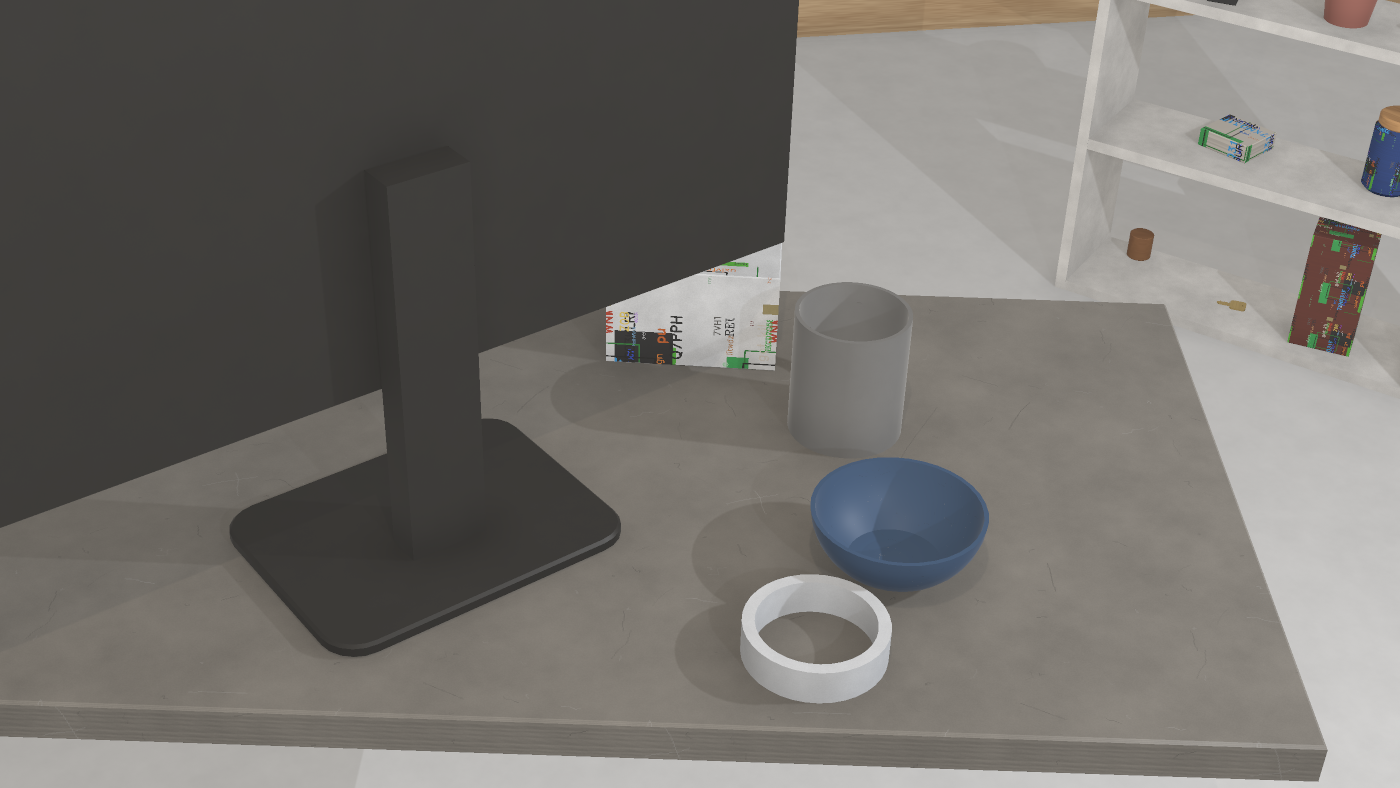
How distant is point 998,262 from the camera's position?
2.918m

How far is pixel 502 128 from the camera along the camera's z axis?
1.117m

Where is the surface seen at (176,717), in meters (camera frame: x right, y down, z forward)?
(-0.309, 0.191, 1.101)

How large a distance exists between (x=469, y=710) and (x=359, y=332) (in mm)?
235

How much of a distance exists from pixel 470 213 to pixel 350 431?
29.6 centimetres

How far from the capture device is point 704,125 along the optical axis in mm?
1220

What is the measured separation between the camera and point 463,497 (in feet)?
3.944

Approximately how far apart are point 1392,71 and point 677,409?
8.726ft

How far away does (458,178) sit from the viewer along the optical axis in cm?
107.9

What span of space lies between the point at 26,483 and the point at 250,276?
166 millimetres

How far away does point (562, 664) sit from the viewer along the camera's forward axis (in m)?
1.138

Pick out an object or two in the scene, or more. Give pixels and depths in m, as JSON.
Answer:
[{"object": "mug", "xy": [849, 376], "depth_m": 1.287}]

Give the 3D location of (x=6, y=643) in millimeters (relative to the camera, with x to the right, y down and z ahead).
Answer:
(-423, 152, 1139)

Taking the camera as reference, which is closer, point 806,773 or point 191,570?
point 191,570

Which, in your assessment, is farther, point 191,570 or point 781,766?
point 781,766

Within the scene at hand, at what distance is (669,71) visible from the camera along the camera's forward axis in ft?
3.867

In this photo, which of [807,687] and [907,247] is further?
[907,247]

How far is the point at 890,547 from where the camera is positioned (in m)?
1.236
